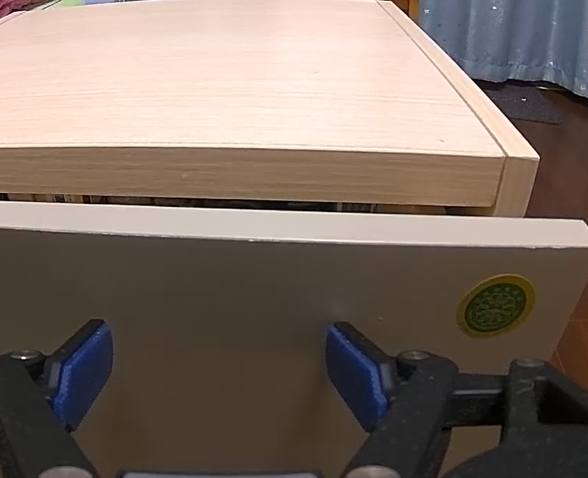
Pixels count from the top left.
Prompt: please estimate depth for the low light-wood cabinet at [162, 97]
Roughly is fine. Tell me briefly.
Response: Close to 0.24 m.

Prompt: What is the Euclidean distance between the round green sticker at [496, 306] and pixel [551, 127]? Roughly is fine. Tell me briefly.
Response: Around 1.55 m, point to point.

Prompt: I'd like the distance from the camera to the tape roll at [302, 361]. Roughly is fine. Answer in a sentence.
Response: I can't spot any tape roll.

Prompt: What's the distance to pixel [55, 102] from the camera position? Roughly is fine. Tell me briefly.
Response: 0.24 m.

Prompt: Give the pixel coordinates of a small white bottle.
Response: No small white bottle in view, so I can't say.

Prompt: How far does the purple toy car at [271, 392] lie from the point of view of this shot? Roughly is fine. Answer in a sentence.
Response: I don't see a purple toy car.

